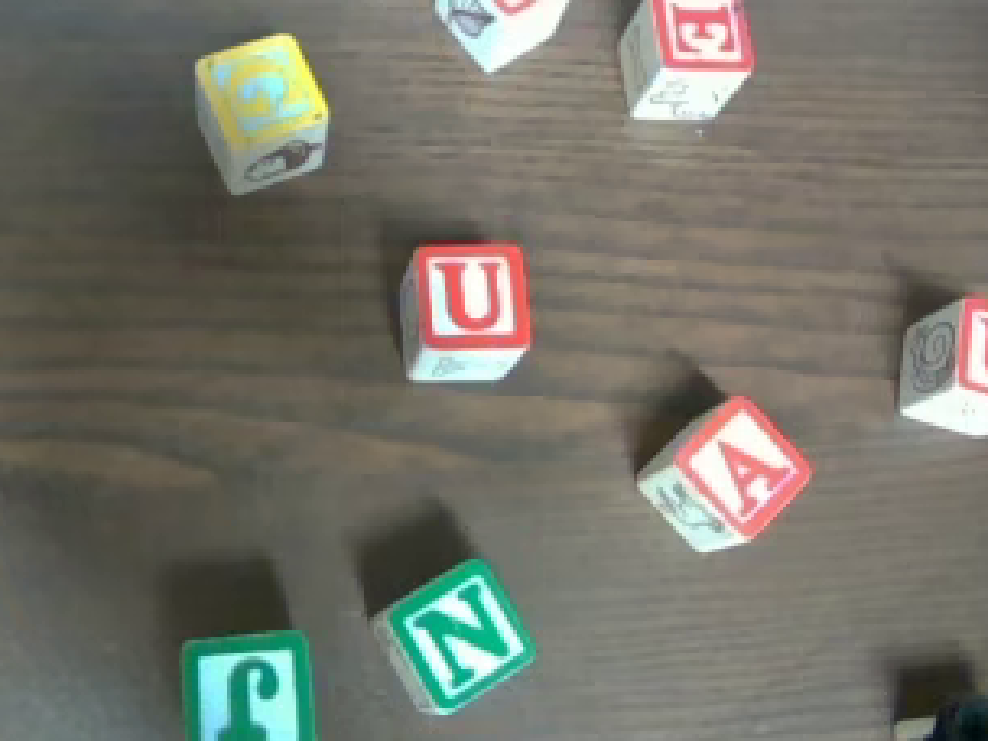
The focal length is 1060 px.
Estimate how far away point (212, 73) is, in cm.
29.6
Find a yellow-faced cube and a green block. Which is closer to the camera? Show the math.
Yellow-faced cube: pixel (251, 79), depth ≈ 29.7 cm
Green block: pixel (245, 671), depth ≈ 25.3 cm
Depths: 25.3 < 29.7
Answer: green block
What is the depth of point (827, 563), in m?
0.313
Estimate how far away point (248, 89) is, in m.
0.296
